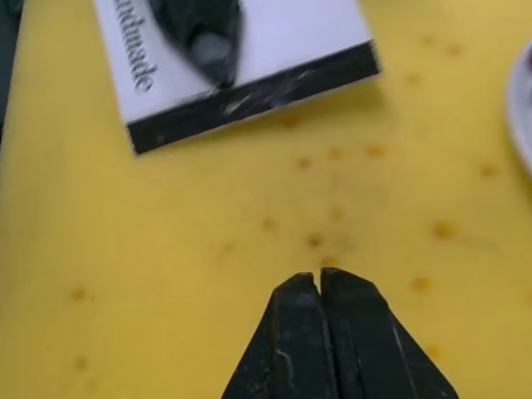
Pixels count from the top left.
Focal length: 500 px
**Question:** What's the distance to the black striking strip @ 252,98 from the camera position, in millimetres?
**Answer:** 156 mm.

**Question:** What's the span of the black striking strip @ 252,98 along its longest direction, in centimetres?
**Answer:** 8.1 cm.

